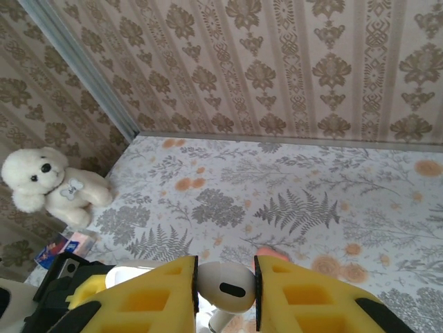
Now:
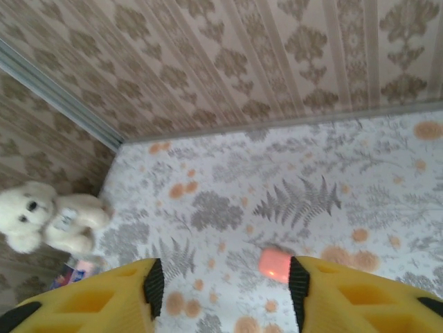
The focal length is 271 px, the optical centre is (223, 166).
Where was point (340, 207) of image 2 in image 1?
[337, 222]
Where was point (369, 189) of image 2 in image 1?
[367, 209]
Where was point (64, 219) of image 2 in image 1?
[70, 189]
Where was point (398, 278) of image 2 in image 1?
[383, 293]
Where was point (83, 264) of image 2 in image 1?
[77, 236]
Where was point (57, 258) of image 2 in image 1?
[49, 228]
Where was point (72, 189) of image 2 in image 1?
[81, 165]
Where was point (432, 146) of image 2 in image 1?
[430, 182]
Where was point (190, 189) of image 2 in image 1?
[196, 185]
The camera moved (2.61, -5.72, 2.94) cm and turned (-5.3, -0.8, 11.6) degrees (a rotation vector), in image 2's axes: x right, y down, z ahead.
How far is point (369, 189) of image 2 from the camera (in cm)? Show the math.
Same point in image 1: (367, 209)
Lens distortion: small
Without the rotation = (367, 209) rotated by (5.3, 0.8, -11.6) degrees = (374, 154)
Shift in y = 154 - 189 = -35 px
Pixels from centre = 154 - 166 = -12 px
Depth = (focal length * move down - pixels from centre * move ahead) / shift = (271 * (-5.72) - (-12) * 2.94) / (-35) = (-1550.12 - (-35.28)) / (-35) = -1514.84 / (-35) = 43.3 cm
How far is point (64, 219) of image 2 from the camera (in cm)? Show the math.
Same point in image 1: (70, 189)
Lens distortion: small
Without the rotation = (70, 189) rotated by (5.3, 0.8, -11.6) degrees = (81, 193)
Shift in y = 193 - 219 = -26 px
Pixels from centre = 193 - 166 = 27 px
Depth = (focal length * move down - pixels from centre * move ahead) / shift = (271 * (-5.72) - 27 * 2.94) / (-26) = (-1550.12 - 79.38) / (-26) = -1629.5 / (-26) = 62.7 cm
